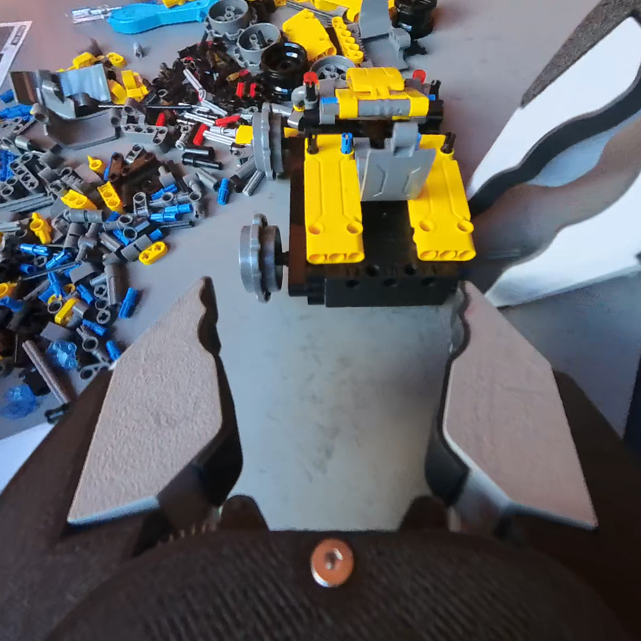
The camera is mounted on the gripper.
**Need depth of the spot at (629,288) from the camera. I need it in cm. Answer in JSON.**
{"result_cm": 17.1}

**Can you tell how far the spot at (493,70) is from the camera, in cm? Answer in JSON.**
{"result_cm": 23.4}

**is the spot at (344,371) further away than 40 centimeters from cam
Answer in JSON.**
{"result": false}

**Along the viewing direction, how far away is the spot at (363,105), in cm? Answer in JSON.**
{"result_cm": 15.6}

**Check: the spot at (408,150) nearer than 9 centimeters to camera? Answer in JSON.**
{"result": false}

